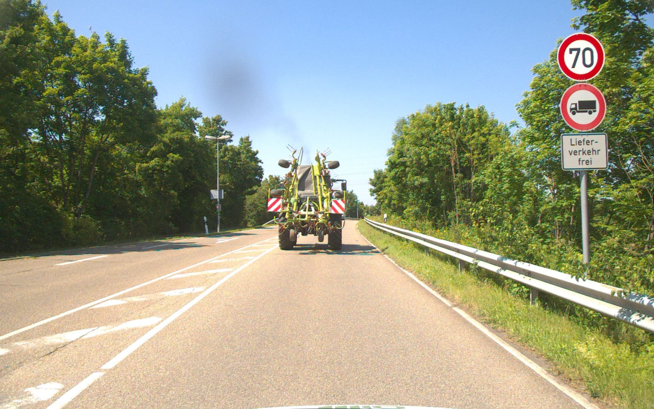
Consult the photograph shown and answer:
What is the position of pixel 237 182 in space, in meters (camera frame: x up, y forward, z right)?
(1.95, 59.76, -10.26)

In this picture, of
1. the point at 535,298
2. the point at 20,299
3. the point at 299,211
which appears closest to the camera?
the point at 535,298

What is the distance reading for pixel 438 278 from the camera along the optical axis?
11.1 meters

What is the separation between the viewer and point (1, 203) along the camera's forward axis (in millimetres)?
23570

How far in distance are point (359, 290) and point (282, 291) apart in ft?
4.68

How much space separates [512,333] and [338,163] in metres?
12.3

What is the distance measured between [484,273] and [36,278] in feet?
29.5

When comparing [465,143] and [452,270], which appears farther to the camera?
[465,143]

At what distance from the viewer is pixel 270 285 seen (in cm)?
1077

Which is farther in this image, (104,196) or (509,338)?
(104,196)

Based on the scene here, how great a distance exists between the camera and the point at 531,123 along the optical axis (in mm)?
24403

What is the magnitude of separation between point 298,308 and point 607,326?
4.11m

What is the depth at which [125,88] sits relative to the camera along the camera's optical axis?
28928mm

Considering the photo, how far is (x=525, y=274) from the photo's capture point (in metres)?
7.95

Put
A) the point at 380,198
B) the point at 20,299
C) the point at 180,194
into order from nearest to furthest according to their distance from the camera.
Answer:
1. the point at 20,299
2. the point at 180,194
3. the point at 380,198

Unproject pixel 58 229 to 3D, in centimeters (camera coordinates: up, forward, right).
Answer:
(-133, 2683, -1337)

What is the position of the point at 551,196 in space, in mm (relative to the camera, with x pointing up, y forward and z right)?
(196, 22702, 9042)

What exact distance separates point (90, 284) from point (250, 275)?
3236 millimetres

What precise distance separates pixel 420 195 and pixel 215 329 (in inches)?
1421

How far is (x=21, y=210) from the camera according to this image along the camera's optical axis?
24.6 metres

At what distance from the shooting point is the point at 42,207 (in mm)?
27577

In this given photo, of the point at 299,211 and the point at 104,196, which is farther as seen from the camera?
the point at 104,196

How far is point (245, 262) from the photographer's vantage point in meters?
15.2
